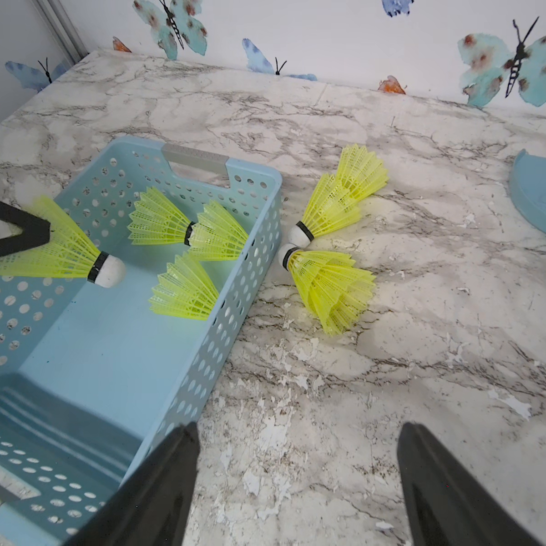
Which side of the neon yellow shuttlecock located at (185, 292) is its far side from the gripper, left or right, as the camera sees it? left
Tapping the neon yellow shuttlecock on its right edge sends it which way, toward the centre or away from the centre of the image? away from the centre
